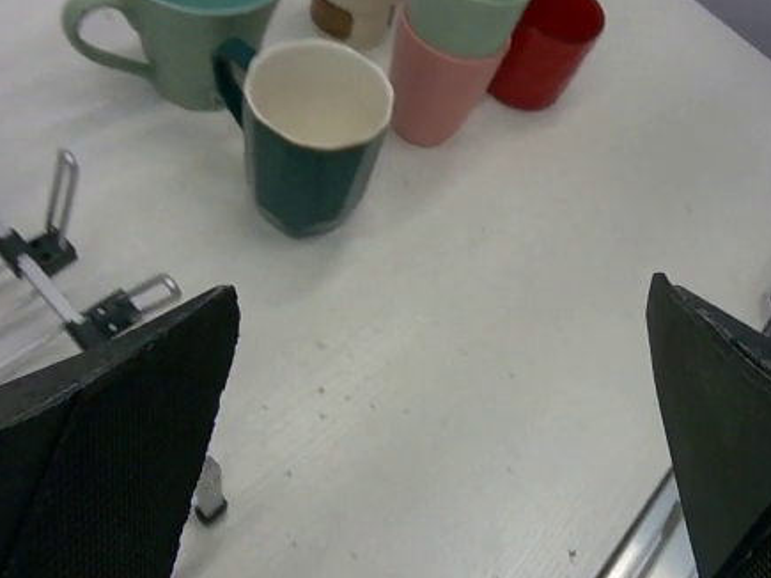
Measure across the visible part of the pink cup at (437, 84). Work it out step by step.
Actual size ≈ 6.7 cm
Edges: (391, 68), (479, 100)
Size in pixels = √((479 − 391)² + (100 − 68)²) = 94 px
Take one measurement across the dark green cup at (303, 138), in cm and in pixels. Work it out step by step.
Actual size ≈ 12.3 cm
Edges: (303, 41), (303, 236)
Size in pixels = 236 − 41 = 195 px
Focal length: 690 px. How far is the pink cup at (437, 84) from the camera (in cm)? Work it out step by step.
Depth = focal length × actual size / size in pixels = 690 × 6.7 / 94 = 49.2 cm
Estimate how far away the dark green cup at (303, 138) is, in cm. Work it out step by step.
Depth = focal length × actual size / size in pixels = 690 × 12.3 / 195 = 43.5 cm
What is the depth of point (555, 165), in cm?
56.9
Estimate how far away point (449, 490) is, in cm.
39.8
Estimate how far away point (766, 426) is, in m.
0.083
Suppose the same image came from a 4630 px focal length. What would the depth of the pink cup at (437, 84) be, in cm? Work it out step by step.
Depth = focal length × actual size / size in pixels = 4630 × 6.7 / 94 = 330.0 cm
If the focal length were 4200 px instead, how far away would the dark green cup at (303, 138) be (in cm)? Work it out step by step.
Depth = focal length × actual size / size in pixels = 4200 × 12.3 / 195 = 264.9 cm
